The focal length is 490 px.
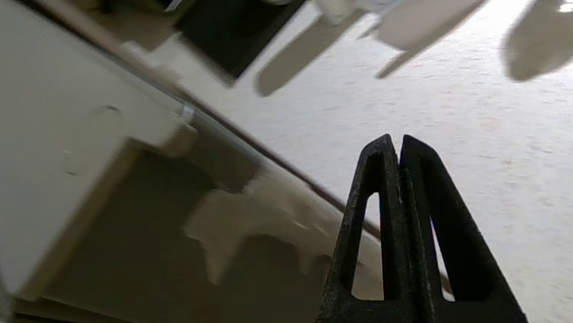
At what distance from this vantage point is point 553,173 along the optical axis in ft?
1.21

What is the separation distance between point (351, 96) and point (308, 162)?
0.295ft

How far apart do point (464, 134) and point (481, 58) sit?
8.8 centimetres

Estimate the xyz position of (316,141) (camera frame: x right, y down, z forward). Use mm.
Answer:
(35, -22, 554)

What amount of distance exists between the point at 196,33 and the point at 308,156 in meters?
0.43

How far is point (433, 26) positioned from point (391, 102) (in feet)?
0.31

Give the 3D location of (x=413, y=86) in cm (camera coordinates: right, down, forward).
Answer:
(13.5, -7.9, 50.4)

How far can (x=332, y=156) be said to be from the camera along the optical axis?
0.53 m

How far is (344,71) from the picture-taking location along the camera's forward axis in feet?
1.92

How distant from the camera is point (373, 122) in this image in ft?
1.69

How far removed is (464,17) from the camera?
0.50 m

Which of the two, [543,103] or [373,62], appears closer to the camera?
[543,103]

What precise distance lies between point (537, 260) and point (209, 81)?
0.56m

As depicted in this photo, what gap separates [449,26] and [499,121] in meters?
0.14

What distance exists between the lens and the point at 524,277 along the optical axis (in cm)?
34.6

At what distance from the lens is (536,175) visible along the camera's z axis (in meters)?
0.38

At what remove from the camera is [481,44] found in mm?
474

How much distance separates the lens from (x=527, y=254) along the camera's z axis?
0.35m

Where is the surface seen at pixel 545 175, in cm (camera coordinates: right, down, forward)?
(21.1, 1.1, 37.2)
